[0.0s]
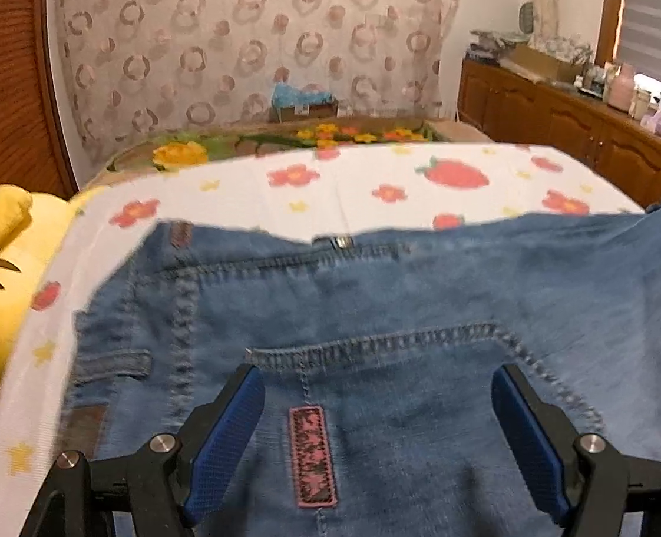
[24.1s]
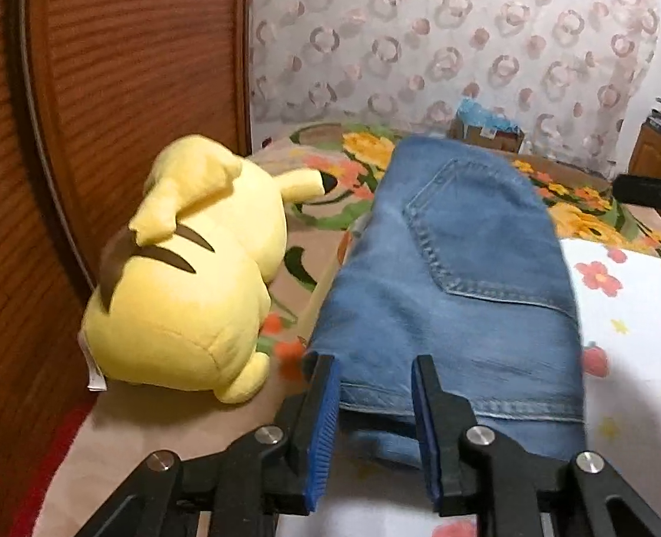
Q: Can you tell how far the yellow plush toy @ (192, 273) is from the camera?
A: 37.6 cm
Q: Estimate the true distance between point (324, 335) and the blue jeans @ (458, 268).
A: 10.4 cm
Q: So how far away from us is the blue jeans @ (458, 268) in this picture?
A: 22.1 cm
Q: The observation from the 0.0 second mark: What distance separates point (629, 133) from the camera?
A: 96.4 cm
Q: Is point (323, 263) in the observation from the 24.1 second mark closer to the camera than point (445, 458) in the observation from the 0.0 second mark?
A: nope
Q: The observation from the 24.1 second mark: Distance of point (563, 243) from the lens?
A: 32.3 cm
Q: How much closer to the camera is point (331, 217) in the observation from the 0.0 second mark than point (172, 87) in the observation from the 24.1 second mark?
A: 34.6 cm
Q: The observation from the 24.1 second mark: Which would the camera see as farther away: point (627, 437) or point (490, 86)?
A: point (490, 86)
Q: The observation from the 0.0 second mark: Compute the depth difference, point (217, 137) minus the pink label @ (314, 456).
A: 111.9 cm
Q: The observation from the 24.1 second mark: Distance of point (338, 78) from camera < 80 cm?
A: nope
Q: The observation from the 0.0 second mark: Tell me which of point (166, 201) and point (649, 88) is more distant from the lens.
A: point (649, 88)
